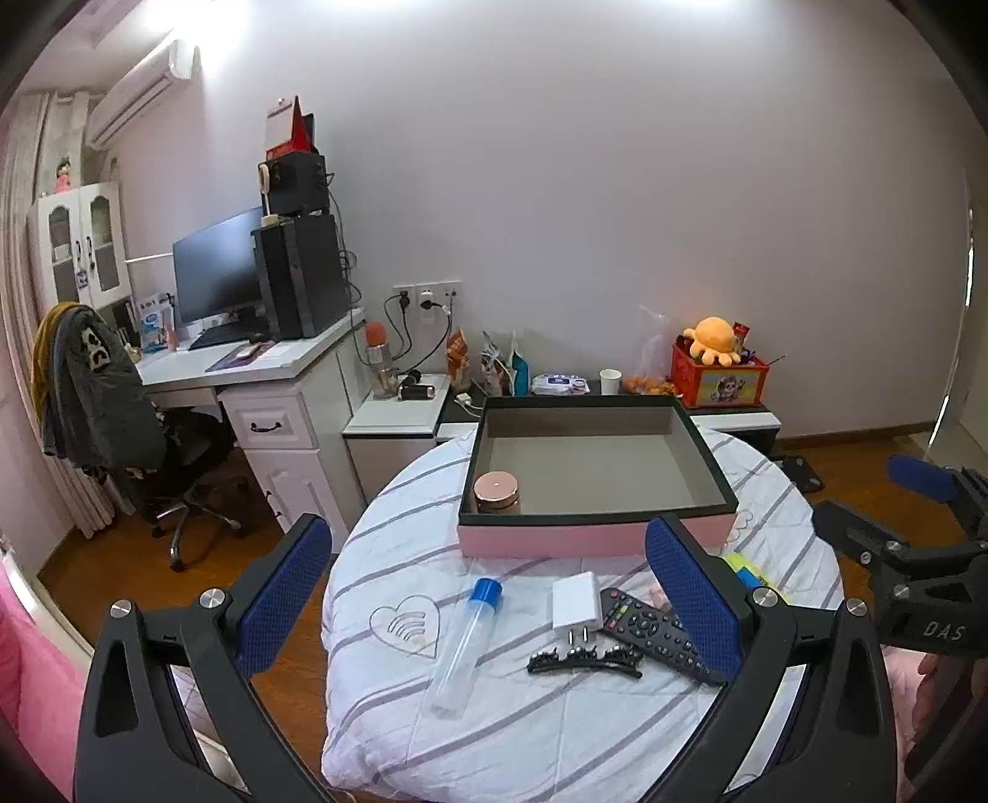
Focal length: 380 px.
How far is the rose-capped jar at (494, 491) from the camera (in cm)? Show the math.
True span ≈ 4.4 cm
Opposite edges: (473, 491), (518, 491)
Span in the image = 518 − 473 = 45 px
Depth = focal length × true span ÷ span in the image = 380 × 4.4 ÷ 45 = 37.2 cm
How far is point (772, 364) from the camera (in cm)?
126.1
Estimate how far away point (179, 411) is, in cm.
105.3
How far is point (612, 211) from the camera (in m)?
1.098
